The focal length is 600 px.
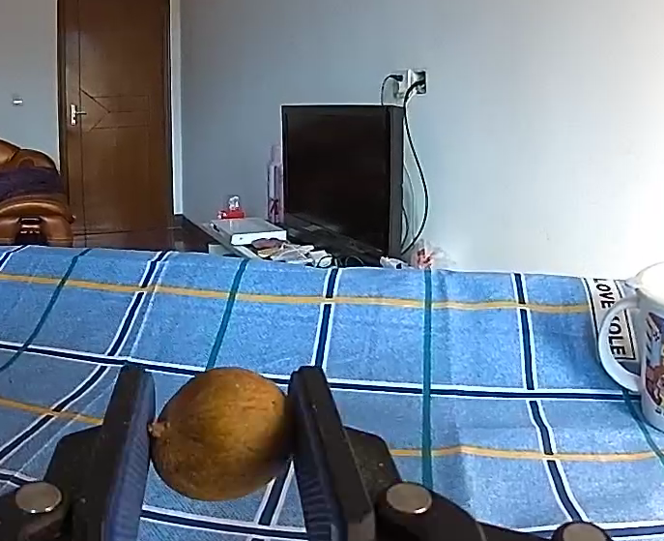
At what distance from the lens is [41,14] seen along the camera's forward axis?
370.4cm

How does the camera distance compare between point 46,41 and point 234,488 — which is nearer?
point 234,488

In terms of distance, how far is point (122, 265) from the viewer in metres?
0.499

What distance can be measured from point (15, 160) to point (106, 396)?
374.8cm

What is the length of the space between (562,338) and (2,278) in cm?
48.4

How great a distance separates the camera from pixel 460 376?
416mm

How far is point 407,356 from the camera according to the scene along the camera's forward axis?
42.9cm

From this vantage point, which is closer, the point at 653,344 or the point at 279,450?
the point at 279,450

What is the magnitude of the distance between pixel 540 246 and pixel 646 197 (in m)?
0.337

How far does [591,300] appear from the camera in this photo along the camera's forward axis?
0.454 metres

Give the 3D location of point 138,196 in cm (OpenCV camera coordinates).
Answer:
(-149.8, -57.0, 443.5)

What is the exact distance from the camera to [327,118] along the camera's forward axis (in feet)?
6.401

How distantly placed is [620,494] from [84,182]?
4.467 meters

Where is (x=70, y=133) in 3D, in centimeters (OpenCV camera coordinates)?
(-194.0, -102.7, 405.4)

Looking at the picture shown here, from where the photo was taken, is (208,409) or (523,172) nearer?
(208,409)

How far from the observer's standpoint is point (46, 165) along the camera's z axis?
3596 mm

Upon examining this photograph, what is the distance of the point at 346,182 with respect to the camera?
1887 millimetres

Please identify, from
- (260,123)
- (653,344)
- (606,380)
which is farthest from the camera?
(260,123)

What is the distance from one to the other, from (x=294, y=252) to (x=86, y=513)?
6.538 feet

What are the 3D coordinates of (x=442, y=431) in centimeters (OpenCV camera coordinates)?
(7.0, 9.9, 35.6)

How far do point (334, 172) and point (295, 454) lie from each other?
187.5 cm

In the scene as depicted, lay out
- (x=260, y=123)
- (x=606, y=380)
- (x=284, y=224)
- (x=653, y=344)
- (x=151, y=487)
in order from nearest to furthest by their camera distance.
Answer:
(x=151, y=487) → (x=653, y=344) → (x=606, y=380) → (x=284, y=224) → (x=260, y=123)

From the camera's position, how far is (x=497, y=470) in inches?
12.29
